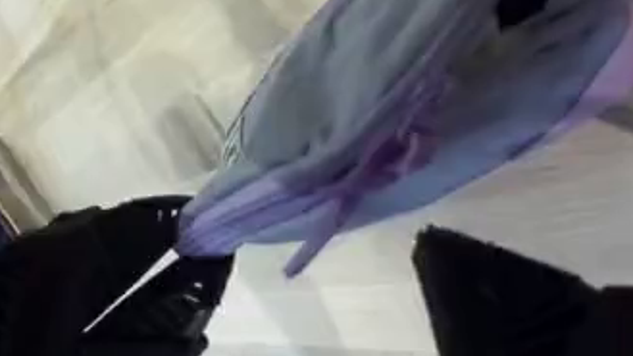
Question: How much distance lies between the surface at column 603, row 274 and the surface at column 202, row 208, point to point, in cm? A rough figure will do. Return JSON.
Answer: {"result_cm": 16}

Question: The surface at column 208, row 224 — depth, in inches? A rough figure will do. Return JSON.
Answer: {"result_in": 10}

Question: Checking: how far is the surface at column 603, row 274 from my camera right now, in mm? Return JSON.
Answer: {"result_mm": 288}

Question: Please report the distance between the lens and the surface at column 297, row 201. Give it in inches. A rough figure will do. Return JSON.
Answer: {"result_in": 9}

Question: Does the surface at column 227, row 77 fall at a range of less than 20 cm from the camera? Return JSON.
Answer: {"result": false}

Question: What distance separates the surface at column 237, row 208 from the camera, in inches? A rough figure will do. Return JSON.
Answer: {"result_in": 10}

